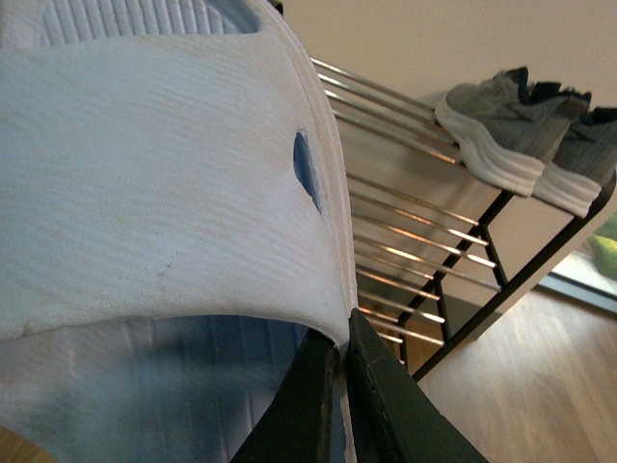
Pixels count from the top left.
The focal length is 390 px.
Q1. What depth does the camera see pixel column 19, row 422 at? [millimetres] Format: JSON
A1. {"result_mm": 107}

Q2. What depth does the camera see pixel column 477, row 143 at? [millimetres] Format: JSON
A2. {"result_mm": 434}

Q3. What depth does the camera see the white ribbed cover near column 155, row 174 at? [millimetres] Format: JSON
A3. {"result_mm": 70}

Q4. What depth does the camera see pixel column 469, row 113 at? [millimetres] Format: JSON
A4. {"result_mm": 450}

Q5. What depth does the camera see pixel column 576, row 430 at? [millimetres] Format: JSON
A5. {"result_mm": 902}

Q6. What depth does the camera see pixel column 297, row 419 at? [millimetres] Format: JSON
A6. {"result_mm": 63}

